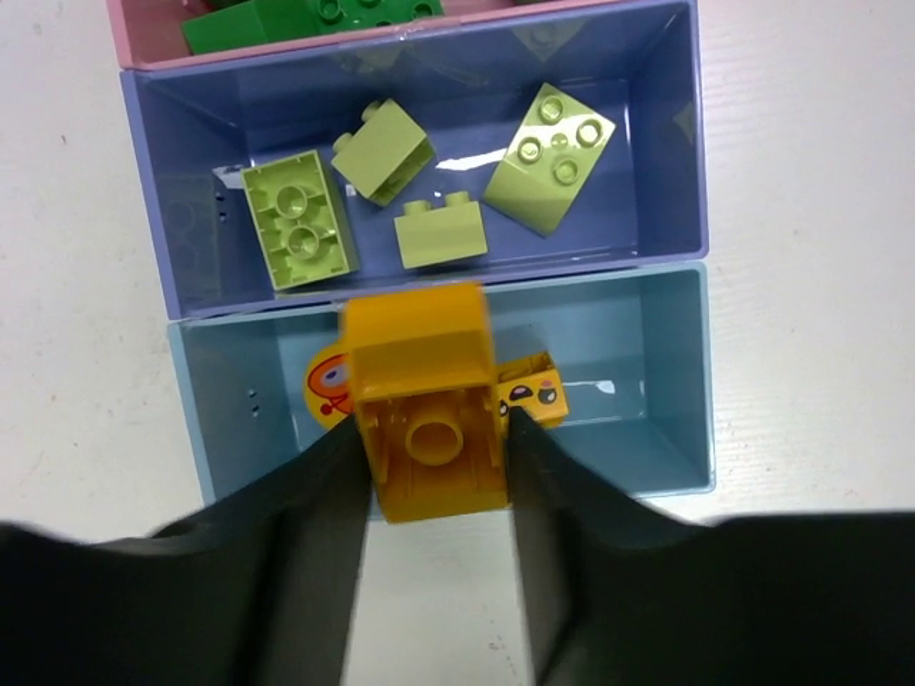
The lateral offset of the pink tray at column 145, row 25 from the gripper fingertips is ninety millimetres left.
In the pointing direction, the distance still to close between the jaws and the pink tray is one hundred four millimetres.
